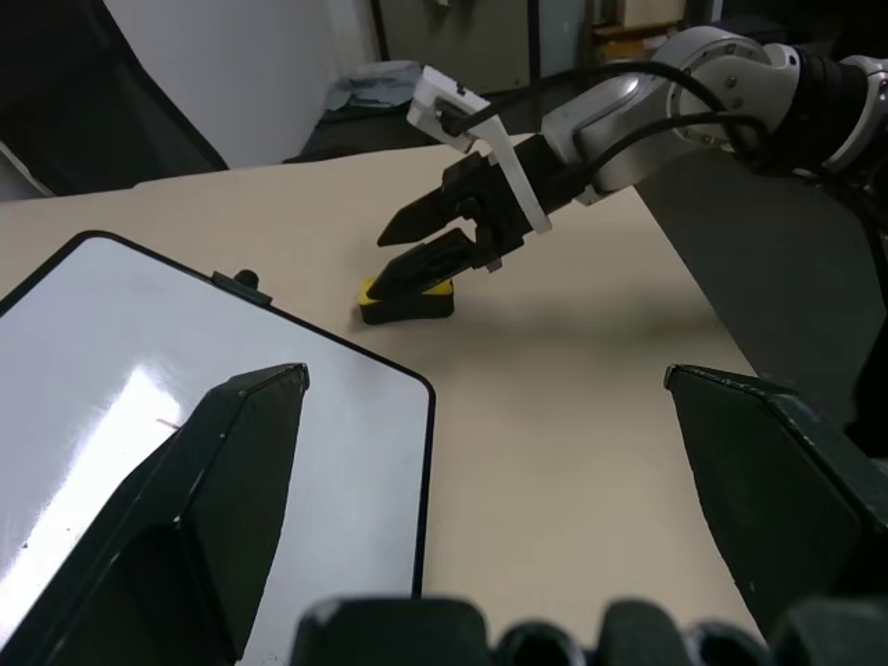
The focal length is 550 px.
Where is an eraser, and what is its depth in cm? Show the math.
Position in the image: (433, 304)
Endpoints: (358, 301), (454, 301)
Size in pixels = 454 - 358 = 96 px
True size: about 6.9 cm
Depth = focal length * true size / size in pixels = 550 * 6.9 / 96 = 39.5 cm
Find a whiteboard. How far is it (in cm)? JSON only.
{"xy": [118, 339], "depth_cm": 23.9}
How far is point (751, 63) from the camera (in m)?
0.271
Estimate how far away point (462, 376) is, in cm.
34.7
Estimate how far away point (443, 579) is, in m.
0.244
